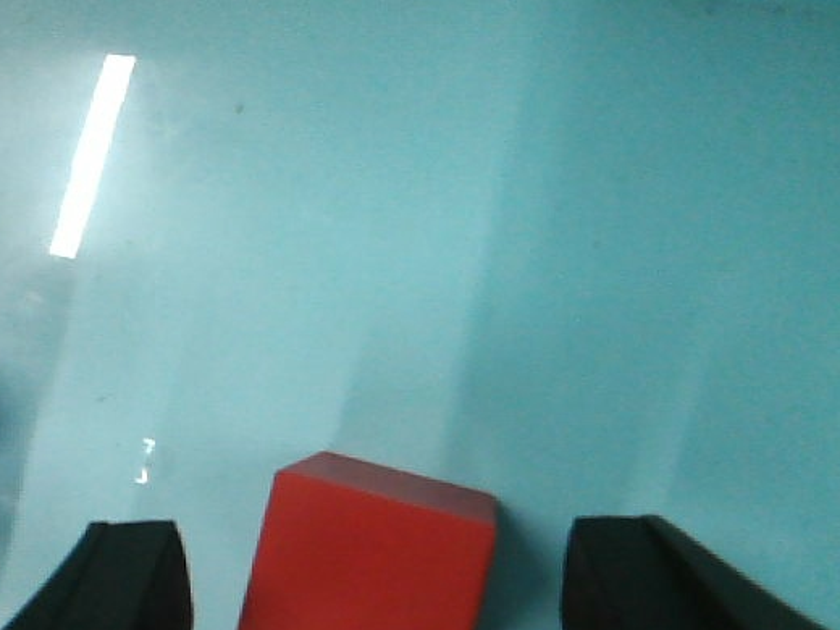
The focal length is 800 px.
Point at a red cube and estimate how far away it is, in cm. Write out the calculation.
Location: (365, 613)
Edge pixels: (253, 571), (476, 627)
Apparent span = sqrt((476 - 253)**2 + (627 - 571)**2) = 230 px
Real span ~ 3.4 cm
Depth = focal length * real span / apparent span = 800 * 3.4 / 230 = 11.8 cm
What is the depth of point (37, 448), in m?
0.164
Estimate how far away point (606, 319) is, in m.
0.150
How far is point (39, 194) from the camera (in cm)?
16.7
